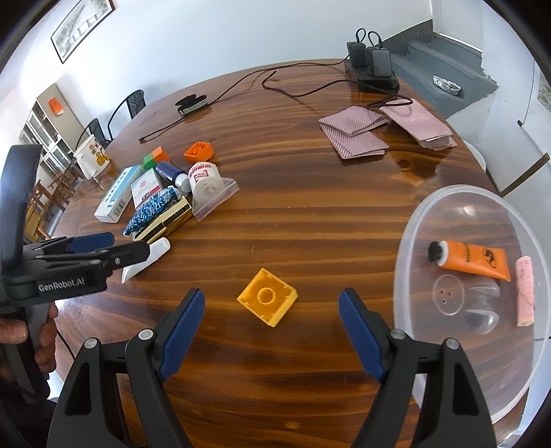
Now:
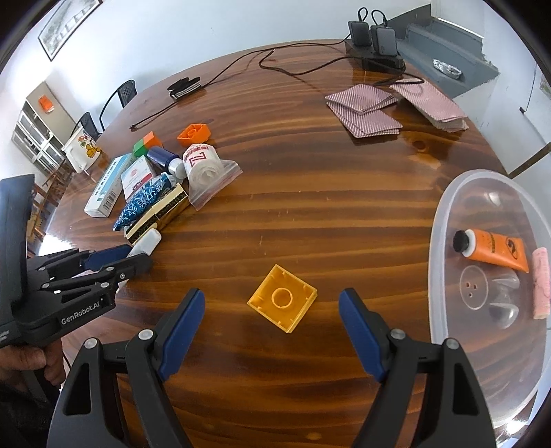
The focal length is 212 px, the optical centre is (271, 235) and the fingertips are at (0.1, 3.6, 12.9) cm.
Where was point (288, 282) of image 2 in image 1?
[272, 283]
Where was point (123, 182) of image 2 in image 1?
[133, 192]
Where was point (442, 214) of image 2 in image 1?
[413, 227]
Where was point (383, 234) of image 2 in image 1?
[360, 245]
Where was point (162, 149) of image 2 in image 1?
[169, 164]
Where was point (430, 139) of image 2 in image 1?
[416, 158]
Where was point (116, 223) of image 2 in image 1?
[126, 229]
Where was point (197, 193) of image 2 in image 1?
[199, 206]
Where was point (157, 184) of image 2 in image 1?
[165, 196]
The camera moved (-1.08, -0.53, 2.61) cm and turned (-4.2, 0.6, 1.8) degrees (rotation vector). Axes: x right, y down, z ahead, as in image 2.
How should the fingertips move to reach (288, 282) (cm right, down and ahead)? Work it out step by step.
Match in image 1: (272, 283)
Lens distortion: small
Corrected for the turn = (272, 283) rotated by (4.2, -0.6, -1.8) degrees = (271, 267)
Disparity in x = 271 − 288 = -17 px
Pixels from centre = 271 − 271 = 0 px
Depth = (focal length × move right − pixels from centre × move ahead) ÷ disparity = (212 × (-1.08) − 0 × 2.61) ÷ (-17) = (-228.96 − 0) ÷ (-17) = -228.96 ÷ (-17) = 13.5 cm
Right of the camera = (x − centre x) × depth ÷ focal length = (288 − 271) × 13.5 ÷ 212 = 1.1 cm
Down from the camera = (y − centre y) × depth ÷ focal length = (282 − 235) × 13.5 ÷ 212 = 3.0 cm
From the fingertips = (right, down, depth) − fingertips = (1.1, 3.0, 13.5) − (0.1, 3.6, 12.9) = (1.0, -0.6, 0.6) cm
If I closed now, would that point be between the fingertips? maybe
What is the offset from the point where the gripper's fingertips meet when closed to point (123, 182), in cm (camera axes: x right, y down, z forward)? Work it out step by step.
Match in image 1: (133, 192)
Lens distortion: too large to triangulate
Estimated depth ≈ 22.6 cm
Right of the camera ≈ -19.7 cm
Down from the camera ≈ -7.1 cm
From the fingertips = (right, down, depth) − fingertips = (-19.7, -7.1, 22.6) − (0.1, 3.6, 12.9) = (-19.8, -10.7, 9.7) cm
If I closed now, would that point be between the fingertips? no
